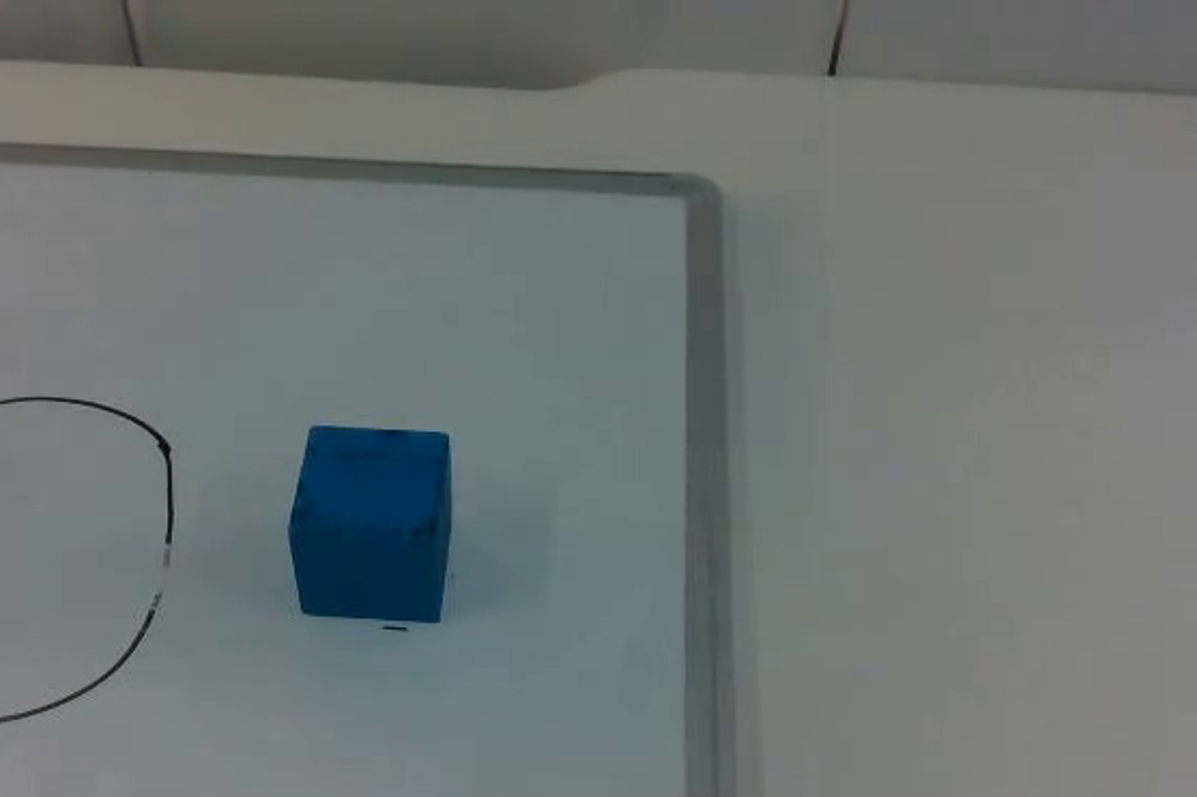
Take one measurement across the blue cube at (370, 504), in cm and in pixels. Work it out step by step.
Real span ~ 6.8 cm
Edges: (365, 618), (375, 427)
Apparent span = sqrt((375 - 365)**2 + (618 - 427)**2) = 191 px
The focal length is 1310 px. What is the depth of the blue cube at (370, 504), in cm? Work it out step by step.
Depth = focal length * real span / apparent span = 1310 * 6.8 / 191 = 46.6 cm
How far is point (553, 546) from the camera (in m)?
0.487
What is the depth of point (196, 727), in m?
0.441
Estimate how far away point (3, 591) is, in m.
0.479
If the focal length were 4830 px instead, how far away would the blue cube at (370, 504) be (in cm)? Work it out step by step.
Depth = focal length * real span / apparent span = 4830 * 6.8 / 191 = 172.0 cm
